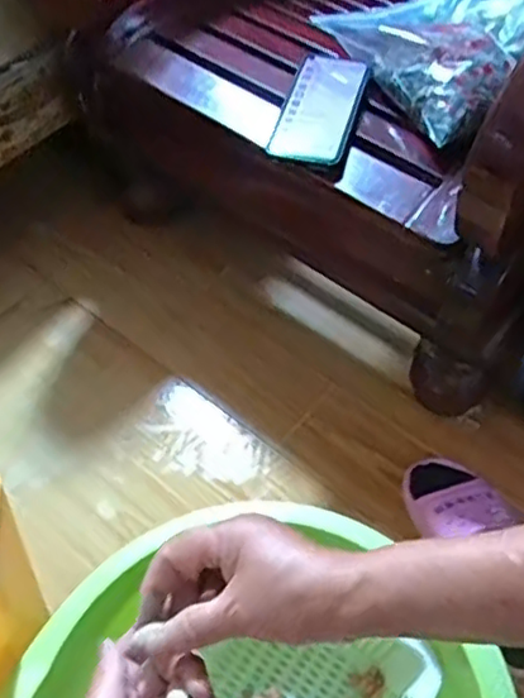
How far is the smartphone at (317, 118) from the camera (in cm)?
79.7
